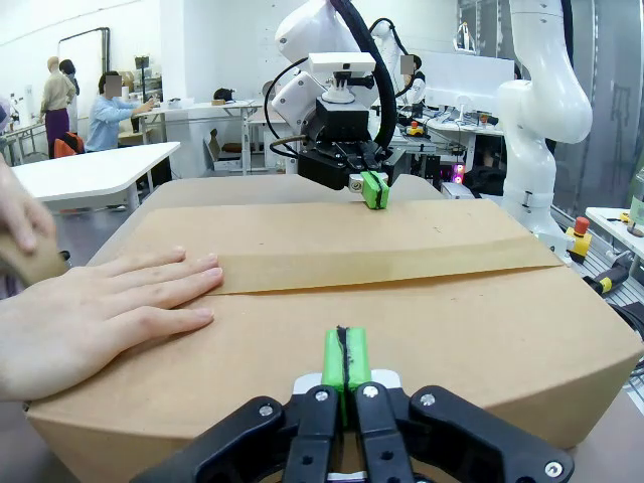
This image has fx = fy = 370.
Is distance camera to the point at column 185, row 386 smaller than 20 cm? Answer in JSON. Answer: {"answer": true}
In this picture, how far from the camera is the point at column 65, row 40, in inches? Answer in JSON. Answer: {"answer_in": 159.6}
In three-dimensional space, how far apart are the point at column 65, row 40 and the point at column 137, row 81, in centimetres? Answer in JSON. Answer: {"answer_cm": 171.0}
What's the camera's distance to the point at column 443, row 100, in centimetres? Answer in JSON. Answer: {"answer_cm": 211.1}
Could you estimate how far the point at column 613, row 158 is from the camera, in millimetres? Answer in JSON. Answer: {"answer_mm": 2435}
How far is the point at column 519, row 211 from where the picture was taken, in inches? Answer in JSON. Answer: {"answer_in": 26.0}
